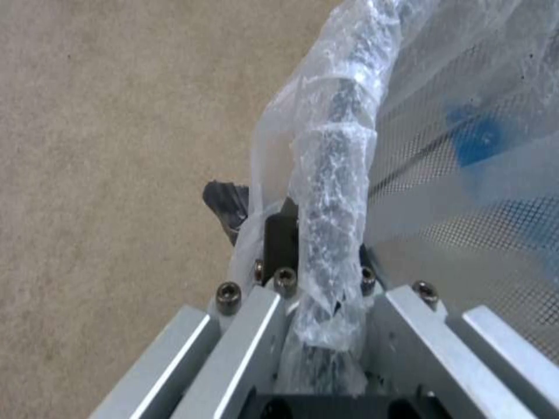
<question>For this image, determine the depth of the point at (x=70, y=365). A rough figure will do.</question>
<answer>about 0.37 metres</answer>
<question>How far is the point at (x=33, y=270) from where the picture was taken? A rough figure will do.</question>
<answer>about 0.40 metres</answer>
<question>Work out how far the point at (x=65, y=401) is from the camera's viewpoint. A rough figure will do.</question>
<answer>about 0.36 metres</answer>
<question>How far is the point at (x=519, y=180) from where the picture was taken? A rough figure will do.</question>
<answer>about 0.19 metres</answer>
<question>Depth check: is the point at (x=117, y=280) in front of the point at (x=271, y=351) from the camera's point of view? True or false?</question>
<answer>false</answer>
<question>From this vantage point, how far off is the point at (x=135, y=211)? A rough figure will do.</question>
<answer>about 0.45 metres</answer>
